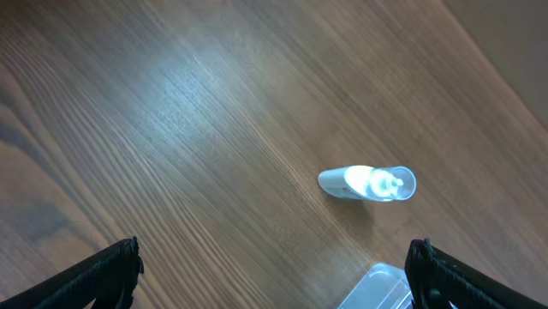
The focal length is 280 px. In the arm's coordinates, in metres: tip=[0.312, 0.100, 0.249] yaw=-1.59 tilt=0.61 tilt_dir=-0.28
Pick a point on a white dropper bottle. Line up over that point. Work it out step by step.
White dropper bottle: at (356, 181)
Spot straight below the gripper: (236, 208)
Offset right in the picture ≈ 0.115 m
Offset up in the picture ≈ 0.031 m
Picture right, in the arm's axes = (cos(yaw), sin(yaw)) = (cos(-1.59), sin(-1.59)) = (-0.019, -1.000)
Picture up, in the arm's axes = (-sin(yaw), cos(yaw)) = (1.000, -0.019)
Move = offset right · picture right + offset up · picture up = 0.115 · (-0.019, -1.000) + 0.031 · (1.000, -0.019) = (0.029, -0.116) m
Goal = tip + move = (0.312, 0.100) + (0.029, -0.116) = (0.341, -0.016) m
Length of the move = √(0.029² + (-0.116)²) = 0.120 m
Lined up before moving (within 0.02 m)? 0.120 ≥ 0.02, so no
